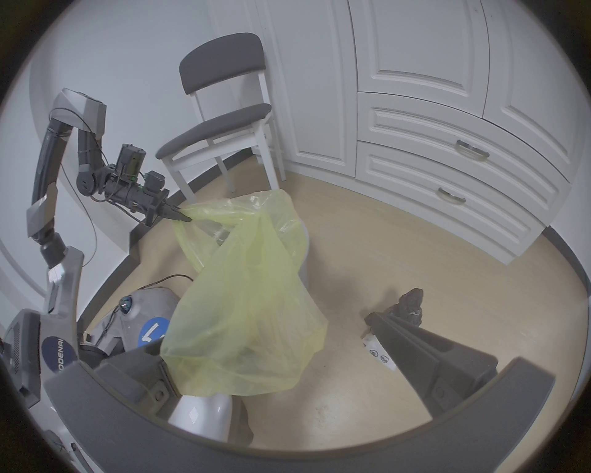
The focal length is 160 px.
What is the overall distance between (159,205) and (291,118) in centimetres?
69.8

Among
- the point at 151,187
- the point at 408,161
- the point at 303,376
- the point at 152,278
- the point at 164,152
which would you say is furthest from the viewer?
the point at 152,278

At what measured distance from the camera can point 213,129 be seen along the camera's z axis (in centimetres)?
35.4

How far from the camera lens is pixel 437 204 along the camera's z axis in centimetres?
47.4

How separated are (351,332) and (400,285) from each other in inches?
8.43

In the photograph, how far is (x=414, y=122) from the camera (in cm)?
35.8

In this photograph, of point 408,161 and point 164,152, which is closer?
point 164,152

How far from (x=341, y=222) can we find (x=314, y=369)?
521 millimetres

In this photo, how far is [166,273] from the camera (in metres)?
0.626

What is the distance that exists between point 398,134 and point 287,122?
52.7 centimetres

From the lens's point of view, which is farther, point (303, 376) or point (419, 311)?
point (303, 376)

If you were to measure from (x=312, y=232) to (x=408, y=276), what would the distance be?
0.382m

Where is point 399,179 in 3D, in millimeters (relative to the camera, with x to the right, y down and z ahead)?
(406, -225, 536)

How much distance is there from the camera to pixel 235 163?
1215 mm

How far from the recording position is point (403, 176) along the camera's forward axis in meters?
0.515

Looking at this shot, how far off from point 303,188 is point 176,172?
59.9 centimetres

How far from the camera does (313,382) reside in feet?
1.042

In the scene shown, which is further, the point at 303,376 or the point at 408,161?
the point at 408,161

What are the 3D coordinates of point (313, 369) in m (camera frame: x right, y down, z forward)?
(0.048, 0.342, 0.338)

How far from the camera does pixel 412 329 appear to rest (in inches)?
2.43

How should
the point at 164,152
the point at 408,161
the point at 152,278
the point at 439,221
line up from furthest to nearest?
1. the point at 152,278
2. the point at 439,221
3. the point at 408,161
4. the point at 164,152

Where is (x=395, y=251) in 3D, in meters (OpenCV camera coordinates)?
(0.357, 0.051, 0.512)

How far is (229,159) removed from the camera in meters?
1.166
